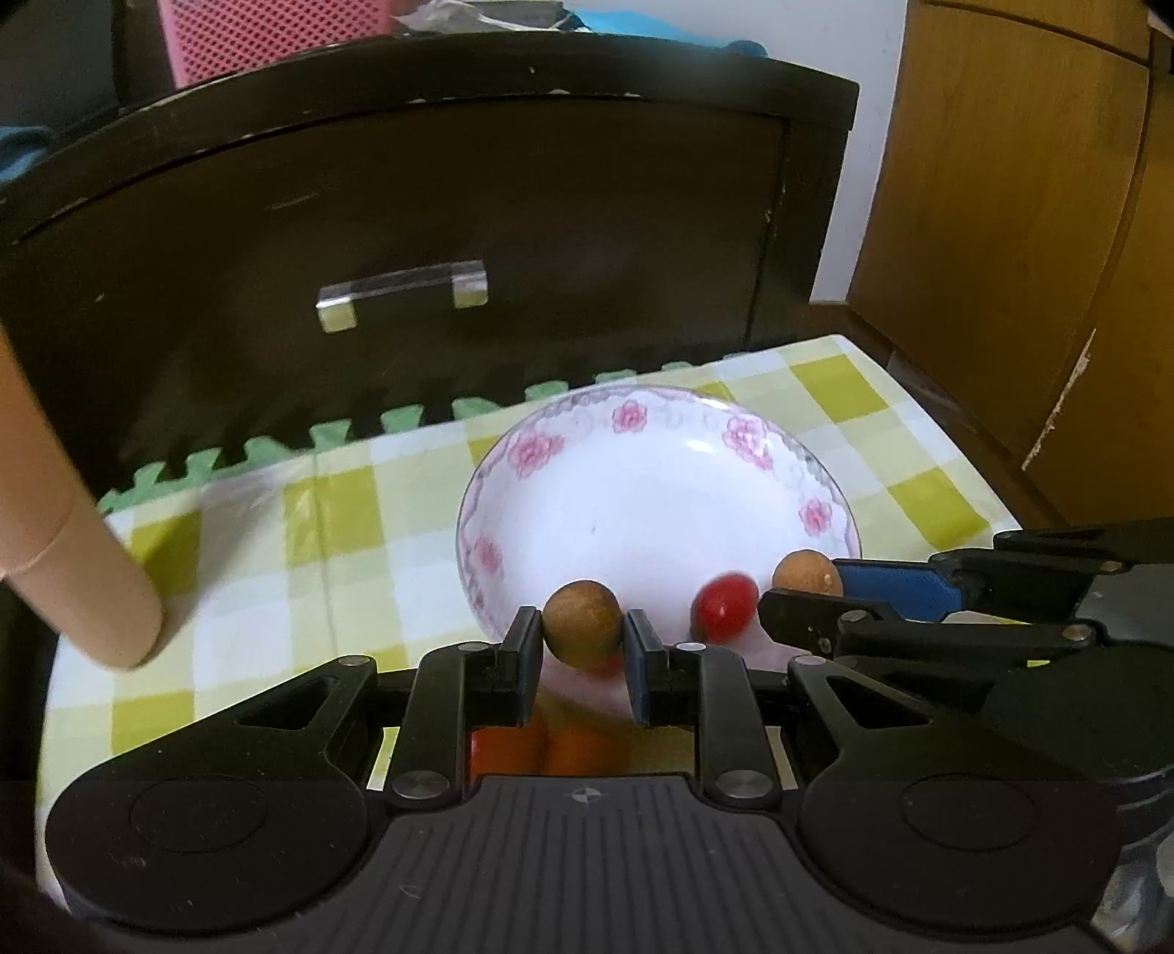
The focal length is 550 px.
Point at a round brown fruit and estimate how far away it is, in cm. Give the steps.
Pixel: (582, 613)
Edges: (580, 671), (584, 580)
Apparent span = sqrt((584 - 580)^2 + (671 - 580)^2) = 91 px
Real span ≈ 2.5 cm
Depth = focal length * real span / apparent span = 550 * 2.5 / 91 = 15.1 cm
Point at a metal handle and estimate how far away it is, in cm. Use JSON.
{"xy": [471, 284], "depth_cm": 26.7}
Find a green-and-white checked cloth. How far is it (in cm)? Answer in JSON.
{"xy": [243, 557], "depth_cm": 25.0}
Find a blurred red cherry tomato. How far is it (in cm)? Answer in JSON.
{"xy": [726, 605], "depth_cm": 21.7}
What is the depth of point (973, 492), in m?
0.299
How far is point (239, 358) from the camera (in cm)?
26.6
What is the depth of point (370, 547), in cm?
26.2
